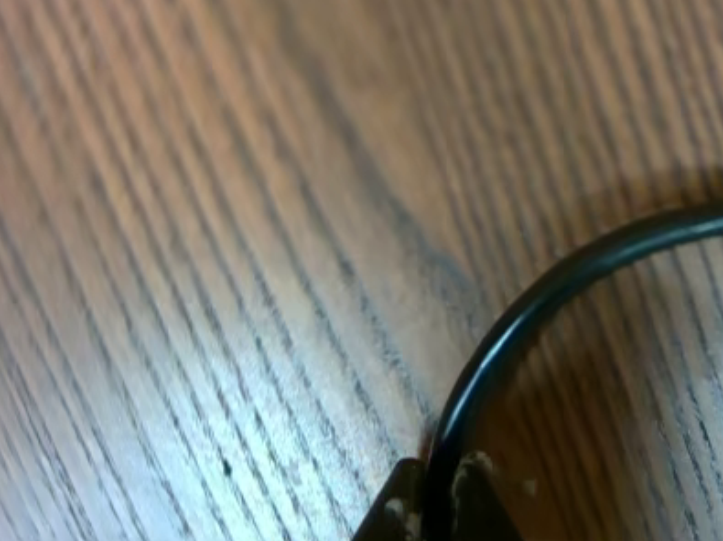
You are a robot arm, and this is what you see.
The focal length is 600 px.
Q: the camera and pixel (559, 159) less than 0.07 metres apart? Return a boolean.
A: false
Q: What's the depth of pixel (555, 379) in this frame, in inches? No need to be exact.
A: 4 inches
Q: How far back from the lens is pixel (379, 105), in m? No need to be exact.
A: 0.09 metres
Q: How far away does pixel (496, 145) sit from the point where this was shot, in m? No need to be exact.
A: 0.09 metres
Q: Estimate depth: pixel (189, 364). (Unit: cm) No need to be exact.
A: 11 centimetres
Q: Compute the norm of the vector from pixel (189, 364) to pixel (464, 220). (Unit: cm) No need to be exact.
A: 5 centimetres
